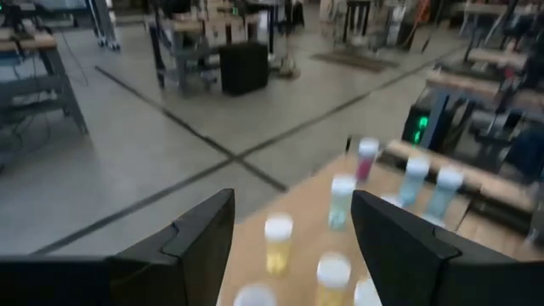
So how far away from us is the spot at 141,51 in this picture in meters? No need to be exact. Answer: 5.1
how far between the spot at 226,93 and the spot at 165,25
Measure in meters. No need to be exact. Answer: 1.0
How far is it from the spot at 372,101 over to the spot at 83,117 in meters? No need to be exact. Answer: 3.2
